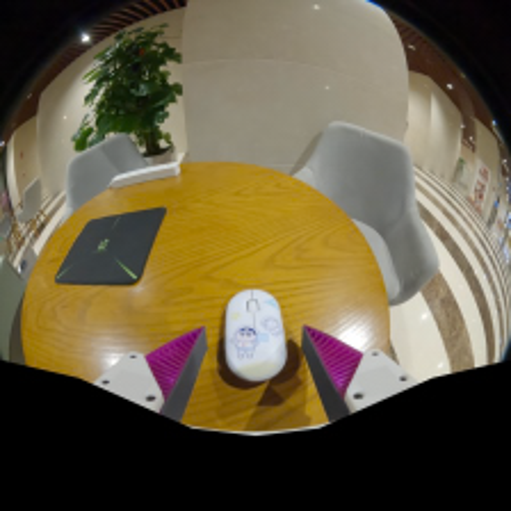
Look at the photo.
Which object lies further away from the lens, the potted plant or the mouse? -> The potted plant
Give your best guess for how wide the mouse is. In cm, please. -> Approximately 5.5 centimeters
